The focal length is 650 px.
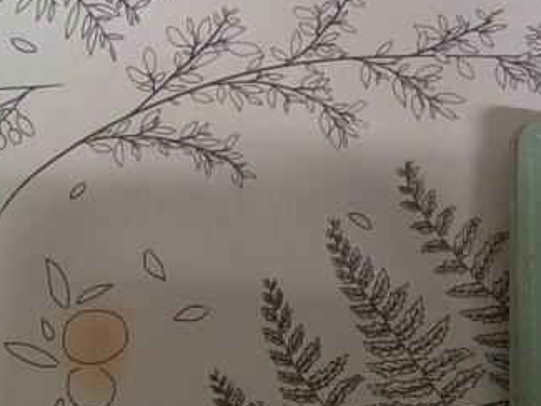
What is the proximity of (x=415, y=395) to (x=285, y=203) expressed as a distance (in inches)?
1.83

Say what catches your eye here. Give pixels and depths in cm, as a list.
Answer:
- desk (99, 65): 14.0 cm

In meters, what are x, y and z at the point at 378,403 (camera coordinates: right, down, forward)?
(0.022, 0.040, 0.127)

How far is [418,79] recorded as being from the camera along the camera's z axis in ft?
0.455

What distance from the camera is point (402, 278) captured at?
5.17 inches

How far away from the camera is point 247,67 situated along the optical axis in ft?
0.457

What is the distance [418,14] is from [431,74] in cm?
1.4

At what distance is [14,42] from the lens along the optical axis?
140 mm

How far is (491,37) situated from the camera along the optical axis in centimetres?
14.0

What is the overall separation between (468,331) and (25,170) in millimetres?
97

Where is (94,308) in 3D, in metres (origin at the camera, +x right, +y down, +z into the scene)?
(-0.035, 0.021, 0.131)

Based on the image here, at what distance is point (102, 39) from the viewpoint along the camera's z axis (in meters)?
0.141

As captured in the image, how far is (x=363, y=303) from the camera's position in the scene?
131 mm

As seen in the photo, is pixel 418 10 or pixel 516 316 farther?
pixel 418 10

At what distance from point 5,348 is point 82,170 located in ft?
0.126

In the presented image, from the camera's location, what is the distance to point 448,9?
0.141 metres
